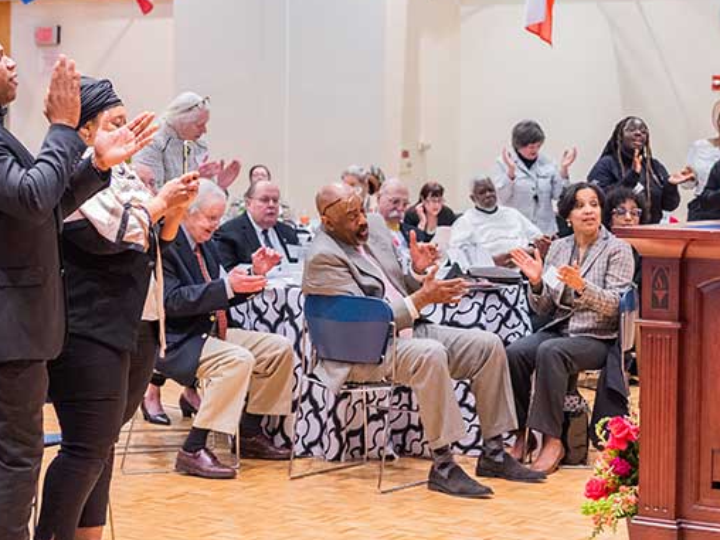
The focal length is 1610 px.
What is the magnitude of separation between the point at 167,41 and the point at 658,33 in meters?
4.62

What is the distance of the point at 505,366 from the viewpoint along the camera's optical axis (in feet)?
21.4

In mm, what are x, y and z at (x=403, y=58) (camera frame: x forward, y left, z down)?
(12731, -342, -1666)

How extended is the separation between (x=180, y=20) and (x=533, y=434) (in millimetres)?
7033

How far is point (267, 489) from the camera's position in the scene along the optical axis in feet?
20.9

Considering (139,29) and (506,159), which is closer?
(506,159)

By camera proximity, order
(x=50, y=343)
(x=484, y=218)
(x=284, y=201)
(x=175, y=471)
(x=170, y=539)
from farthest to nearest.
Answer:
(x=284, y=201), (x=484, y=218), (x=175, y=471), (x=170, y=539), (x=50, y=343)

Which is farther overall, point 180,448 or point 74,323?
point 180,448

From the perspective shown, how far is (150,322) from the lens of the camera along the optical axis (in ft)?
16.0

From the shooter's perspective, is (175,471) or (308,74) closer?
(175,471)

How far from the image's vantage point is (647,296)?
14.9 feet

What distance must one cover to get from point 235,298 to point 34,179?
2499 millimetres

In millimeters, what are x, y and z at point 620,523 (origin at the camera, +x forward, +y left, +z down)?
(5559, -906, 886)

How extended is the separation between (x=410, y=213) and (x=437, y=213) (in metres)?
0.34

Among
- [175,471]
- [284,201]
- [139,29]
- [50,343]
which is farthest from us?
[139,29]

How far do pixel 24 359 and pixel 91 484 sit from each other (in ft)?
2.40

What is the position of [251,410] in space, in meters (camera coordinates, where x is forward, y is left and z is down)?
(6.77, 0.45, 0.59)

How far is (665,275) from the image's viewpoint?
4.50 metres

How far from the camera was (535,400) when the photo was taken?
6.63m

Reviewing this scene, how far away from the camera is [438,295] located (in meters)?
6.24

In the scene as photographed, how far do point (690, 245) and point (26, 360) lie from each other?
1821 mm

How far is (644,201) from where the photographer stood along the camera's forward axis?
857cm

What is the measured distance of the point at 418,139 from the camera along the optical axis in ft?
42.9
